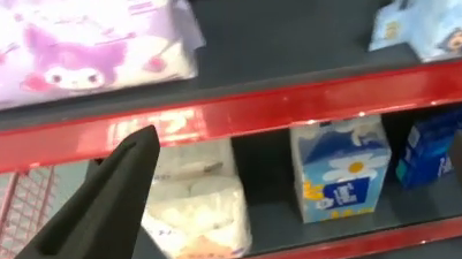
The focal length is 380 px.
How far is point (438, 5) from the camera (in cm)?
30.2
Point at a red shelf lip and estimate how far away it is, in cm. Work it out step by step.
Location: (438, 83)
Edge pixels: (277, 90), (283, 127)
Apparent size = √((283 − 277)² + (127 − 90)²) = 37 px
Real size ≈ 3.6 cm
Depth = focal length × real size ÷ apparent size = 380 × 3.6 ÷ 37 = 37.0 cm
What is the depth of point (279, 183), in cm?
76.7
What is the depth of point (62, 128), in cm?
34.1
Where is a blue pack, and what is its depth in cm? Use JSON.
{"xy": [425, 164], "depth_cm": 68.6}
